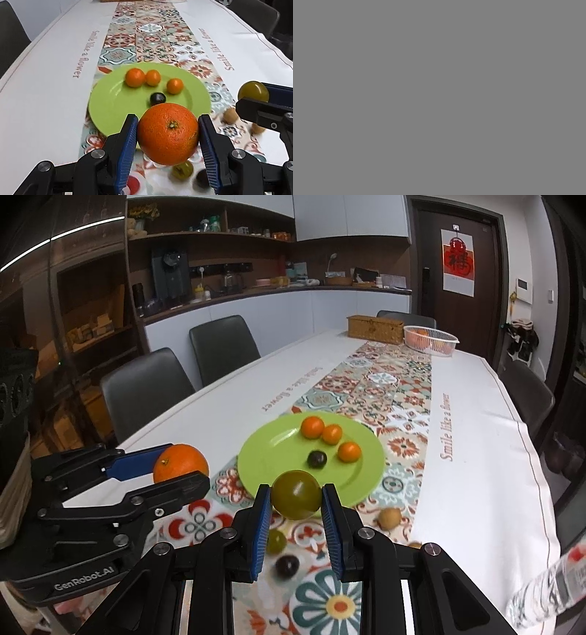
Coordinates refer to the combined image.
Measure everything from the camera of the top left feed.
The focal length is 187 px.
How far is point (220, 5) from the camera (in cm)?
99.6
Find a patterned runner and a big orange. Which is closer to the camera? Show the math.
Patterned runner: pixel (151, 35), depth: about 59.9 cm
Big orange: pixel (169, 133), depth: about 10.2 cm
Depths: 10.2 < 59.9
Closer: big orange
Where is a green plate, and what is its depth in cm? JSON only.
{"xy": [109, 105], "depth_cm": 32.1}
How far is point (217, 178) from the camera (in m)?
0.070
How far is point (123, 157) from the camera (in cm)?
8.1
